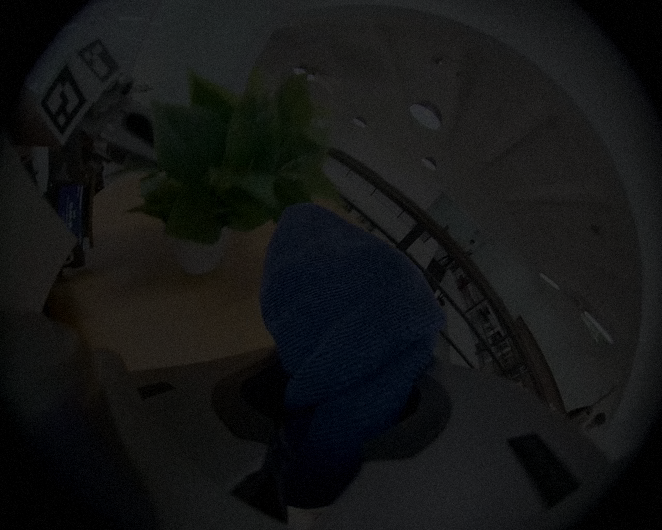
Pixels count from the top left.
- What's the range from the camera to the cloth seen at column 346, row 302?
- roughly 0.08 metres
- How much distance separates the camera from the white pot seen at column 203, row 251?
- roughly 0.20 metres
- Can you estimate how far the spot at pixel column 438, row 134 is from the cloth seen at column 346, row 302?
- roughly 5.46 metres
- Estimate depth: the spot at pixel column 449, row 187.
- roughly 3.75 metres
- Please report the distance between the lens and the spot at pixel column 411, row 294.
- roughly 0.07 metres
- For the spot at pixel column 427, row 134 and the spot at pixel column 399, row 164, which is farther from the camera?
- the spot at pixel column 399, row 164
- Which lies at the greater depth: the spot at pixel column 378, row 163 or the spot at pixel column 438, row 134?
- the spot at pixel column 378, row 163
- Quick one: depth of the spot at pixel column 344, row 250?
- roughly 0.09 metres
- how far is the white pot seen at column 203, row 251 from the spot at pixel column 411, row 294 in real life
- roughly 0.27 metres
